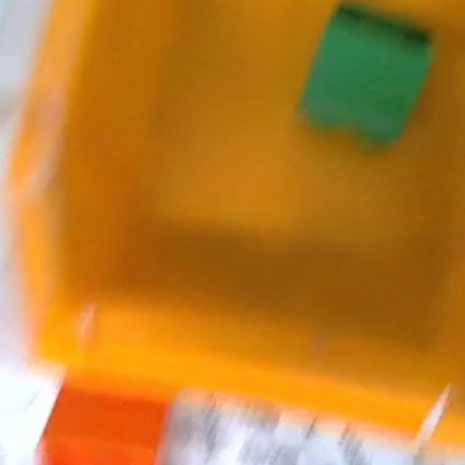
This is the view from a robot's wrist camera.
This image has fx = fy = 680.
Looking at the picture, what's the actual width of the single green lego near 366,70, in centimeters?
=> 3.2
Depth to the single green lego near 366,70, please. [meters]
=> 0.184
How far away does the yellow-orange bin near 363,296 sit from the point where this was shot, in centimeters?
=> 20.9
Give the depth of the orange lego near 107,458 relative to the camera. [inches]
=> 7.1
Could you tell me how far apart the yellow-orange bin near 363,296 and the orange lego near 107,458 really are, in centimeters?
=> 8.9
